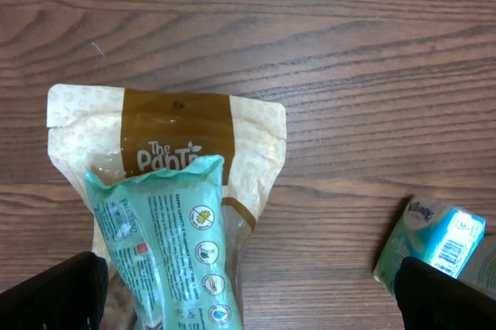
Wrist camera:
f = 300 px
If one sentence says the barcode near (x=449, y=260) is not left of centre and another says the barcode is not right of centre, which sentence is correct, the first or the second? The first
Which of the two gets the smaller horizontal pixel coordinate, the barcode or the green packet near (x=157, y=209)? The green packet
